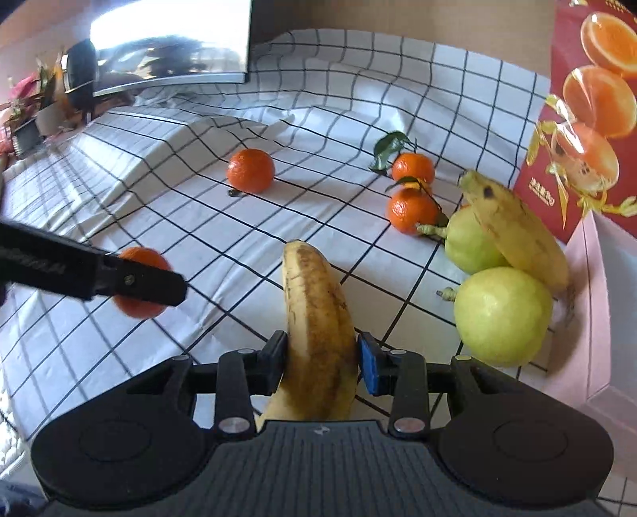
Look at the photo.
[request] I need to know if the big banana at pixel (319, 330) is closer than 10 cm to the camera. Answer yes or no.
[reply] no
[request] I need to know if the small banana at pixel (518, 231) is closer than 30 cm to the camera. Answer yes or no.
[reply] yes
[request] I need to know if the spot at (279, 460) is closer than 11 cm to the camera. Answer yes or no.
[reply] yes
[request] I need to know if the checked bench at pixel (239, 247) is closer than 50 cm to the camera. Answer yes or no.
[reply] yes
